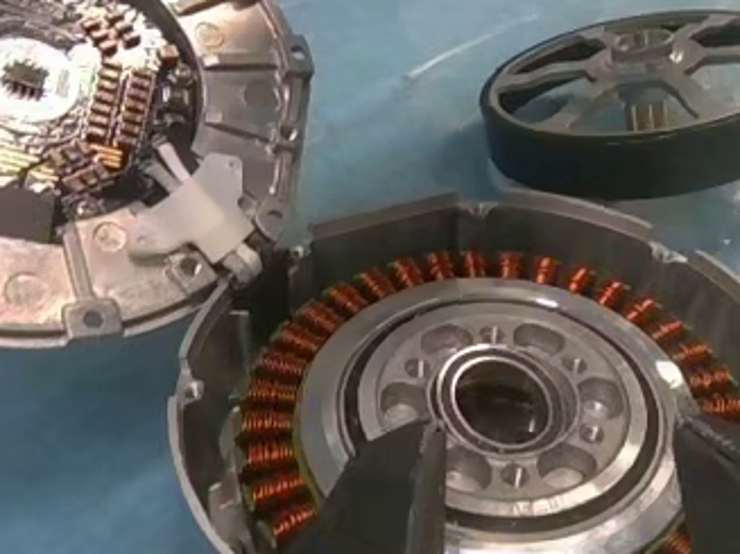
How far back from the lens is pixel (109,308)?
13.4 centimetres.
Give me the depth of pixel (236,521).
12.2 centimetres.
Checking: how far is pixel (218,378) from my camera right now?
13.6 centimetres.
